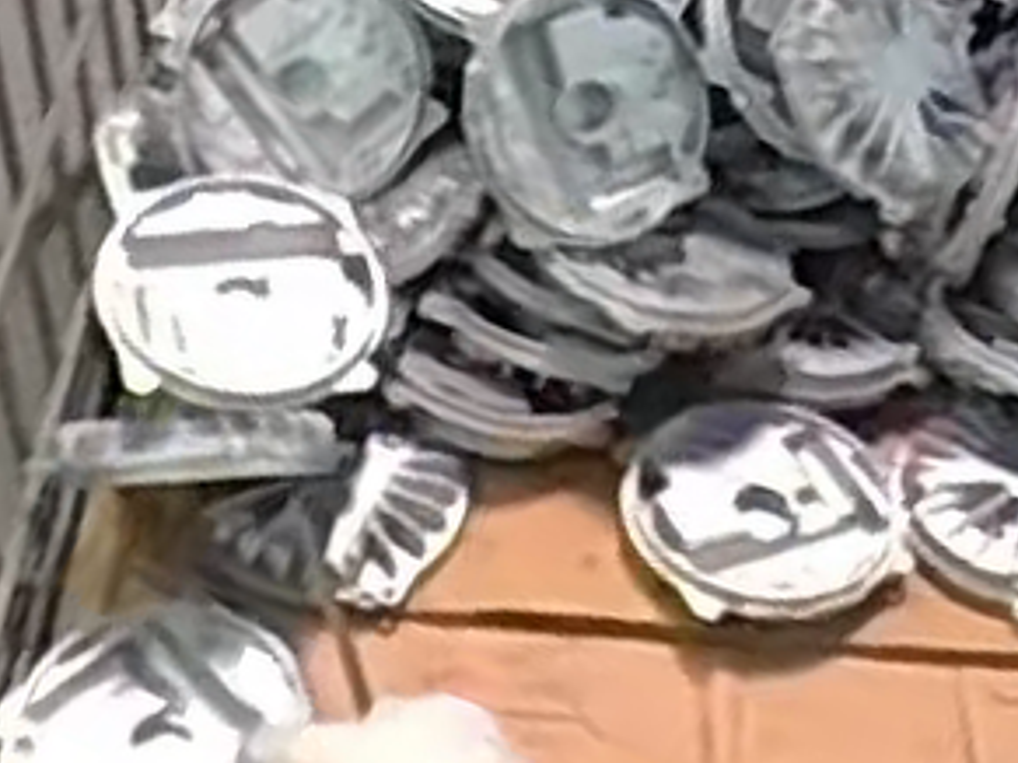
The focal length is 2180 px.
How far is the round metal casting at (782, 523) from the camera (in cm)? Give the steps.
Edges: (618, 510), (905, 510)
Actual size ≈ 11.3 cm
Apparent size = 905 − 618 = 287 px
Distance from the camera = focal length × actual size ÷ apparent size = 2180 × 11.3 ÷ 287 = 85.8 cm
